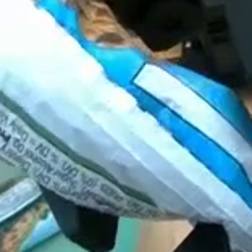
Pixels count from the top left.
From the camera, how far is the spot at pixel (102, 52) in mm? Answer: 101
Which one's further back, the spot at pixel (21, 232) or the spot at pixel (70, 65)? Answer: spot at pixel (21, 232)
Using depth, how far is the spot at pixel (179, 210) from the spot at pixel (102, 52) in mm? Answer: 33
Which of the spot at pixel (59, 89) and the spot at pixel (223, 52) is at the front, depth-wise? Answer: spot at pixel (59, 89)
